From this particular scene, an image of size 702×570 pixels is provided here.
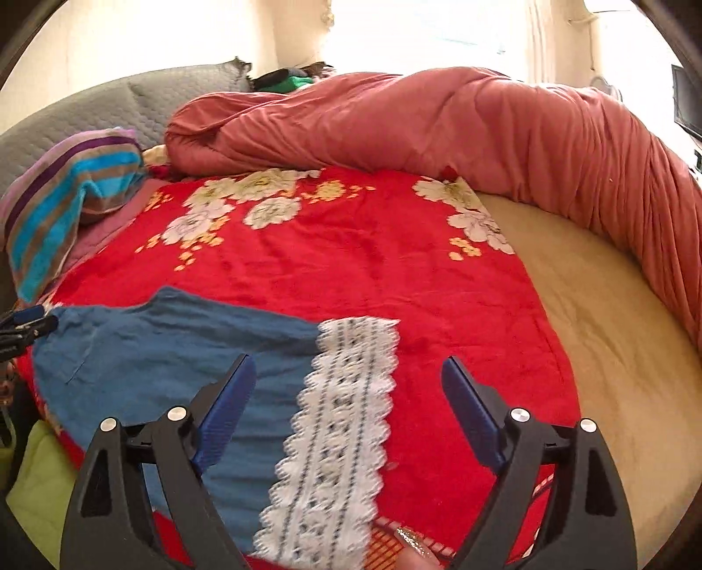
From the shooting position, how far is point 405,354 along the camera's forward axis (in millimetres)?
221

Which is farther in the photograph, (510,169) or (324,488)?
(510,169)

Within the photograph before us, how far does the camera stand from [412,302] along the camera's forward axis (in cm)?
26.8

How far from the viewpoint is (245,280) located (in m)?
0.327

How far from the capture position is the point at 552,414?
0.498ft

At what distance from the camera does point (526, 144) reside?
0.389 meters

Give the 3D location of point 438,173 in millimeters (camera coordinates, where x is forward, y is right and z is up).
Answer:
(513, 192, 246)

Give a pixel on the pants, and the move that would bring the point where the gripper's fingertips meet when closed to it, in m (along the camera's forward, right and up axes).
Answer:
[176,351], offset (0.100, -0.177, -0.027)

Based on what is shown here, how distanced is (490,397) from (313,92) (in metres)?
0.818

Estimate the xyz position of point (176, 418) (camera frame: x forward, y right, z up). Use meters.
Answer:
(0.063, -0.053, -0.040)

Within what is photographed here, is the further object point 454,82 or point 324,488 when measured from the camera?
point 454,82

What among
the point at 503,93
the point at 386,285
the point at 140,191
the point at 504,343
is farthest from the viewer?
the point at 140,191

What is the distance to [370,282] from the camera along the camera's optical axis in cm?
30.2

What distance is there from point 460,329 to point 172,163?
0.990m

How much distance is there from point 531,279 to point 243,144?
0.728 meters

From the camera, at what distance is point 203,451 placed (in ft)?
0.191

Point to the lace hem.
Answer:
[342, 430]

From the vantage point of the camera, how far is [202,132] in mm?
679

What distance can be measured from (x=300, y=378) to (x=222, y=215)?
400mm
